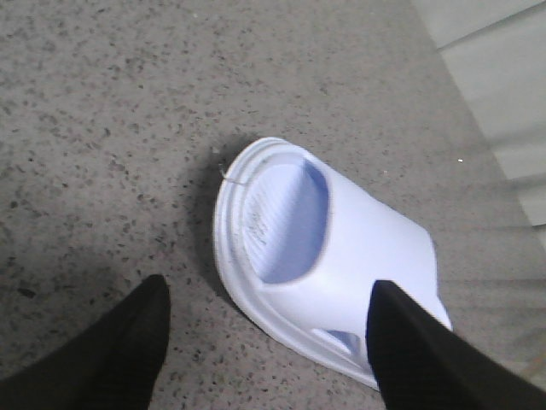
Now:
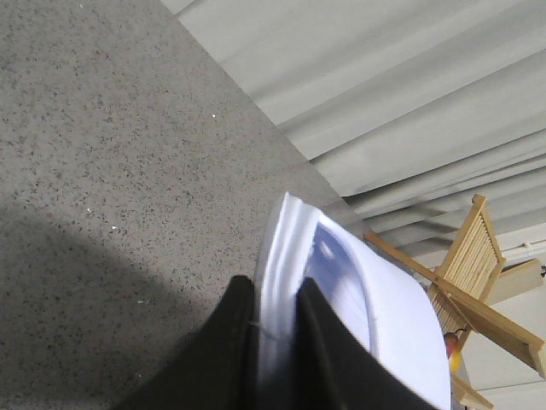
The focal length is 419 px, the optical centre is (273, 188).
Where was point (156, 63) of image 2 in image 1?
[424, 99]
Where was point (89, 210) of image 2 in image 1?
hidden
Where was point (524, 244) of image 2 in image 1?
out of view
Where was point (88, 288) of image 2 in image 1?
hidden
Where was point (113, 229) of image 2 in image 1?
hidden
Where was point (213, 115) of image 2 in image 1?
[461, 161]
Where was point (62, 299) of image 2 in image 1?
hidden
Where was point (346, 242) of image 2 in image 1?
moved
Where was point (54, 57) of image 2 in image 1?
[356, 84]
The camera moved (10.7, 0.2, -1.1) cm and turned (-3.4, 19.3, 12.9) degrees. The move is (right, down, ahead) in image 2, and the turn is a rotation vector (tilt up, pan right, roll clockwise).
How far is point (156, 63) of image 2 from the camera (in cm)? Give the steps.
Same point in image 1: (424, 99)
Lens distortion: small
Corrected for the turn = (424, 99) rotated by (3.4, -19.3, -12.9) degrees = (254, 63)
Shift in x = 254 - 156 = 98 px
Pixels from centre = 254 - 273 = -19 px
Depth = (focal length · move right - pixels from centre · move ahead) / shift = (419 · 10.7 - (-19) · (-1.1)) / 98 = (4483.3 - 20.9) / 98 = 4462.4 / 98 = 45.5 cm
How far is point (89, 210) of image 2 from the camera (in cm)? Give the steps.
Same point in image 1: hidden, so can't triangulate
Depth by eye ≈ 31.9 cm
